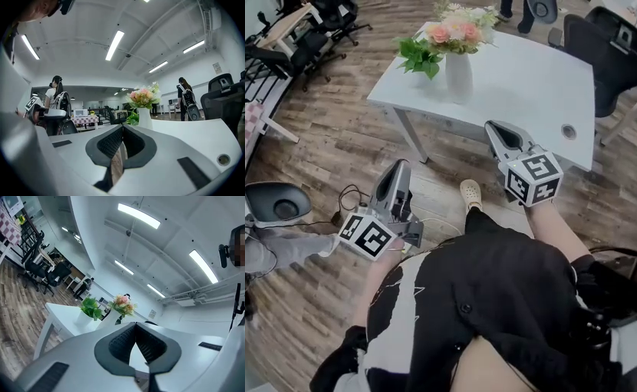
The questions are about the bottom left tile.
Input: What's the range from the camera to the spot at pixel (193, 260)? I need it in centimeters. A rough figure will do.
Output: Depth: 156cm.
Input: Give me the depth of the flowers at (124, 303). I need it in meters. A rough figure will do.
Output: Looks like 0.44m.
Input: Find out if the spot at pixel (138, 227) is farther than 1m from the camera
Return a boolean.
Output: true
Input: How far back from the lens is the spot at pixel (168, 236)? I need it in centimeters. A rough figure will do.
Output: Somewhere near 156cm.
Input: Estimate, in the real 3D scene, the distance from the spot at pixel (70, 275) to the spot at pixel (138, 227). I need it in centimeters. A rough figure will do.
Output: 461cm or so.
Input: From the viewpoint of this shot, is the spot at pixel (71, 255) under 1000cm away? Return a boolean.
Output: true
